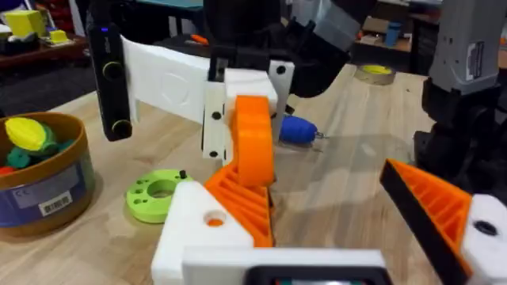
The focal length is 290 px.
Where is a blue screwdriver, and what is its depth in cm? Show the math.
Position in the image: (297, 129)
Endpoints: (303, 119), (303, 143)
Size in the image = 143 - 119 = 24 px
Physical size ~ 4.3 cm
Distance from the camera = focal length * physical size / size in the image = 290 * 4.3 / 24 = 52.0 cm
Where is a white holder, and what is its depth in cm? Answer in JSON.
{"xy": [196, 232], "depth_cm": 9.8}
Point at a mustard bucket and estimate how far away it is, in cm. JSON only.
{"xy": [40, 182], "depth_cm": 29.7}
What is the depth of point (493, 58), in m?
0.336
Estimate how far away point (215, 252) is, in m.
0.085
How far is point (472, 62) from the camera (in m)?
0.335
